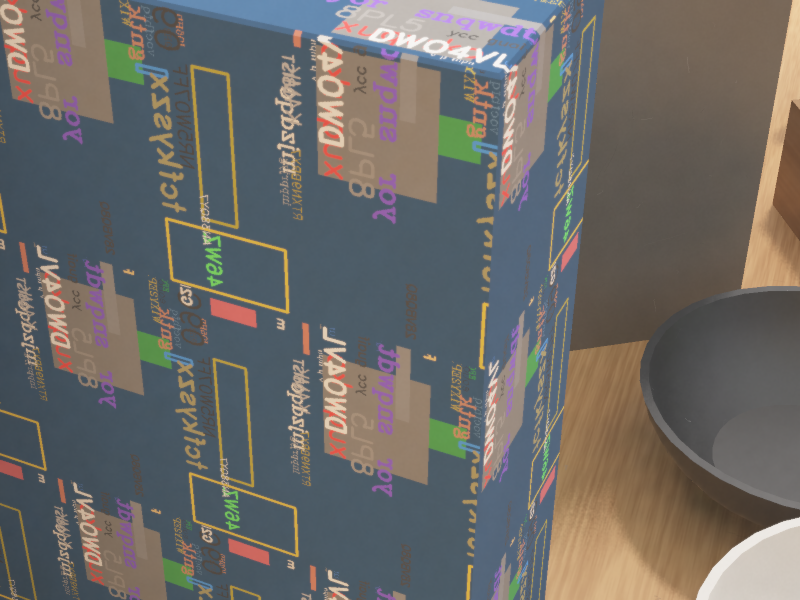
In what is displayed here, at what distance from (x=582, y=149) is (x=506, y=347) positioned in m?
0.050

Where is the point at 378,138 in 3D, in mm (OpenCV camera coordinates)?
(-4, -30, 281)

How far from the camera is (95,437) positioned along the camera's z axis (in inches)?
14.37

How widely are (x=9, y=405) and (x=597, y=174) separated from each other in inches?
9.02

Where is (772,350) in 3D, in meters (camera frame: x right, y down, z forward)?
(0.133, 0.018, 0.533)

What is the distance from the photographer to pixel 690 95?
1.658 ft

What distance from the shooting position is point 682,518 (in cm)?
48.7

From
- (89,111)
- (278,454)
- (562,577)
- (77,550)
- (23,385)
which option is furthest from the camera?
(562,577)

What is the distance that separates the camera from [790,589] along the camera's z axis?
0.434 metres

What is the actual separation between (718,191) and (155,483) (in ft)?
0.836

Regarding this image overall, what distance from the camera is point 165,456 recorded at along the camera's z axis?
1.174ft

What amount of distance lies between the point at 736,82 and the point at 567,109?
21.6 centimetres

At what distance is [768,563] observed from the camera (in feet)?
1.408

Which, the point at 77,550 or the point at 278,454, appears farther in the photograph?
the point at 77,550

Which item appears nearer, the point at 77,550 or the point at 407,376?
the point at 407,376

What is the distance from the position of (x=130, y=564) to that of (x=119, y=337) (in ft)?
0.248

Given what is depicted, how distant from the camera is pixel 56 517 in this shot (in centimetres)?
39.0

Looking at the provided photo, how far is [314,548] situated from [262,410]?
4.0 centimetres

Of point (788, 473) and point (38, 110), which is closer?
point (38, 110)

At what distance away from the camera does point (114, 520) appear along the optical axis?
380 mm

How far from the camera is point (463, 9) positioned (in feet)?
0.934

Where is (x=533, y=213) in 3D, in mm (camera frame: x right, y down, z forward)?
(27, -18, 305)

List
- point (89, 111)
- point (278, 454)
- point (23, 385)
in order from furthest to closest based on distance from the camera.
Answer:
1. point (23, 385)
2. point (278, 454)
3. point (89, 111)
